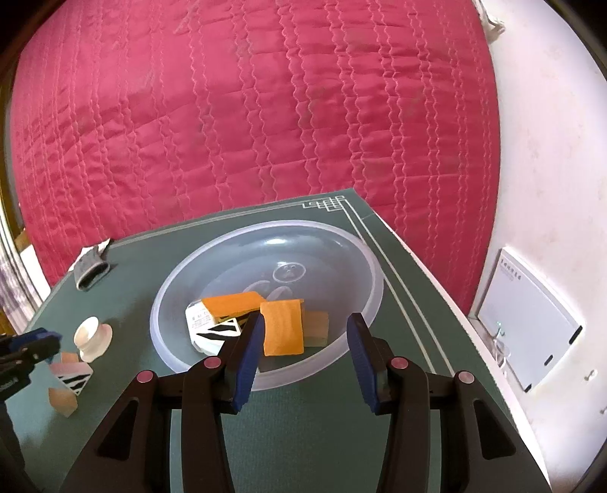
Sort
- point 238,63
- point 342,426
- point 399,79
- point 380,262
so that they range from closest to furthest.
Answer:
point 342,426, point 380,262, point 238,63, point 399,79

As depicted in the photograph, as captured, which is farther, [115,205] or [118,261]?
[115,205]

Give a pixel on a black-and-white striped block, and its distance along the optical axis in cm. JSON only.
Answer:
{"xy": [216, 336], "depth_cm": 16.1}

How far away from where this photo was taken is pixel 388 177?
48.0cm

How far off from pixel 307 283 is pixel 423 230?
0.44 metres

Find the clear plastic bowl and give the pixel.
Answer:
(364,266)

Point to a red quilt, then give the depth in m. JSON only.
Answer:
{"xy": [266, 114], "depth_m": 0.398}

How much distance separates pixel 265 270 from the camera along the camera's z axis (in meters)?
0.27

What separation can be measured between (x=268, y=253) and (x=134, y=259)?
29.3 cm

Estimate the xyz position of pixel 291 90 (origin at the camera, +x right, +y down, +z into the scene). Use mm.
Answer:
(-25, -328, 375)

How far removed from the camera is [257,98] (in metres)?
0.38

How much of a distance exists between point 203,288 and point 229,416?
16.1cm

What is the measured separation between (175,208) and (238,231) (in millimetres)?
284

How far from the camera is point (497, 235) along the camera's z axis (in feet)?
1.86

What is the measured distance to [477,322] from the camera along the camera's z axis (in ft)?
2.36

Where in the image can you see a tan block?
[63,400]

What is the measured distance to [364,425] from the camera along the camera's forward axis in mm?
117

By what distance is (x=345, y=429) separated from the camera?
11.7 cm

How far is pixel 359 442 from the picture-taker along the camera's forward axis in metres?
0.11

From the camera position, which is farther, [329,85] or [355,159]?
[355,159]

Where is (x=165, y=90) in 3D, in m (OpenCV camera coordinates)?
(-0.291, -0.349, 0.334)
